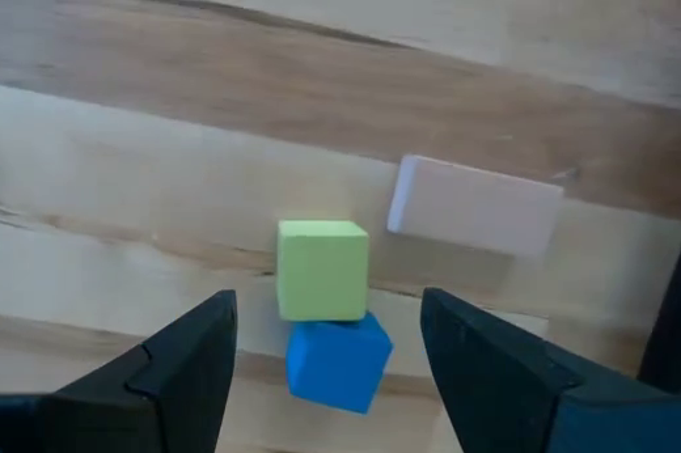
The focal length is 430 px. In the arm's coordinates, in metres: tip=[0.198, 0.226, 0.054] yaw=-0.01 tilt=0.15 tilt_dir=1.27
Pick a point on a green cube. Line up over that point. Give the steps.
Green cube: pixel (322, 270)
Spot straight below the gripper: (320, 269)
Gap right in the picture ≈ 0.001 m
Gap up in the picture ≈ -0.001 m
Picture right, in the arm's axes = (cos(yaw), sin(yaw)) = (cos(-0.01), sin(-0.01)) = (1.000, -0.010)
Picture up, in the arm's axes = (-sin(yaw), cos(yaw)) = (0.010, 1.000)
Move = gap right · picture right + gap up · picture up = 0.001 · (1.000, -0.010) + (-0.001) · (0.010, 1.000) = (0.001, -0.001) m
Target = tip + move = (0.198, 0.226) + (0.001, -0.001) = (0.199, 0.225) m
Length of the move = √(0.001² + (-0.001)²) = 0.001 m
Lined up already (within 0.02 m)? 0.001 < 0.02, so yes
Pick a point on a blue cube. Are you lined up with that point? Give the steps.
Blue cube: pixel (339, 360)
Spot straight below the gripper: (320, 269)
Gap right in the picture ≈ 0.007 m
Gap up in the picture ≈ -0.033 m
Picture right, in the arm's axes = (cos(yaw), sin(yaw)) = (cos(-0.01), sin(-0.01)) = (1.000, -0.010)
Picture up, in the arm's axes = (-sin(yaw), cos(yaw)) = (0.010, 1.000)
Move = gap right · picture right + gap up · picture up = 0.007 · (1.000, -0.010) + (-0.033) · (0.010, 1.000) = (0.007, -0.033) m
Target = tip + move = (0.198, 0.226) + (0.007, -0.033) = (0.205, 0.193) m
Length of the move = √(0.007² + (-0.033)²) = 0.034 m
Lined up (within 0.02 m)? 0.034 ≥ 0.02, so no
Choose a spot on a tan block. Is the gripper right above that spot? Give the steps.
Tan block: pixel (476, 204)
Spot straight below the gripper: (320, 269)
Gap right in the picture ≈ 0.061 m
Gap up in the picture ≈ 0.019 m
Picture right, in the arm's axes = (cos(yaw), sin(yaw)) = (cos(-0.01), sin(-0.01)) = (1.000, -0.010)
Picture up, in the arm's axes = (-sin(yaw), cos(yaw)) = (0.010, 1.000)
Move = gap right · picture right + gap up · picture up = 0.061 · (1.000, -0.010) + 0.019 · (0.010, 1.000) = (0.061, 0.018) m
Target = tip + move = (0.198, 0.226) + (0.061, 0.018) = (0.259, 0.244) m
Length of the move = √(0.061² + 0.018²) = 0.064 m
Lined up (within 0.02 m)? 0.064 ≥ 0.02, so no
